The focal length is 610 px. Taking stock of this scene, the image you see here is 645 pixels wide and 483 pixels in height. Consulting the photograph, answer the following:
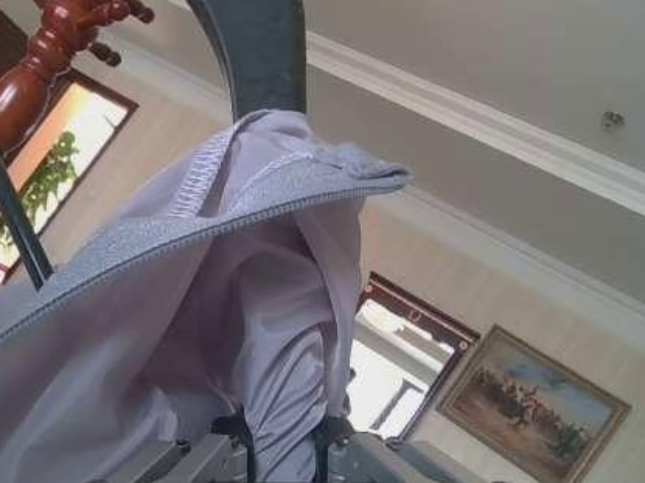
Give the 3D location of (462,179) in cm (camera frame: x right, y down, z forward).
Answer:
(77.1, -34.1, 356.1)

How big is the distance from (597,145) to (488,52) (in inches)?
24.56

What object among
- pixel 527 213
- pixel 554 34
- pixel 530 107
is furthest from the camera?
pixel 527 213

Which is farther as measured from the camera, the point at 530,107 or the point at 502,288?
the point at 502,288

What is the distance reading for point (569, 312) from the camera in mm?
3667

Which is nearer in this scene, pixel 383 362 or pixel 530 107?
pixel 530 107

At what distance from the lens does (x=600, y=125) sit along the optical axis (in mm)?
2665

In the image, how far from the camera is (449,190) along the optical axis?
3.786 m

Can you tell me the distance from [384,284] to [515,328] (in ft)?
2.619

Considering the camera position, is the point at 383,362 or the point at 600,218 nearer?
the point at 600,218

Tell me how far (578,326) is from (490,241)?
2.322ft

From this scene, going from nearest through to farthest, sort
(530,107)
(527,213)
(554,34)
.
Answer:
(554,34) → (530,107) → (527,213)

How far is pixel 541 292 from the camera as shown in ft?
12.266

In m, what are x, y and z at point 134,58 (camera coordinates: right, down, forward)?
(-1.565, -1.525, 5.025)

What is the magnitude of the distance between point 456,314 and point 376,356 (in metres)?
0.543

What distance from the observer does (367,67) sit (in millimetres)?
3276

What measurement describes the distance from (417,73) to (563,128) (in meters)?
0.731

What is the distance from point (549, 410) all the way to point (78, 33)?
10.766 feet

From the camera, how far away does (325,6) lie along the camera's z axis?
10.059ft

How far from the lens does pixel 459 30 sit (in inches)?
104.46

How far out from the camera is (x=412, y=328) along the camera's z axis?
374.4 centimetres

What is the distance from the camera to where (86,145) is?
5.078 meters

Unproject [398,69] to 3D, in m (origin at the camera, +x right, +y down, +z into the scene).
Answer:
(0.370, -0.858, 3.186)
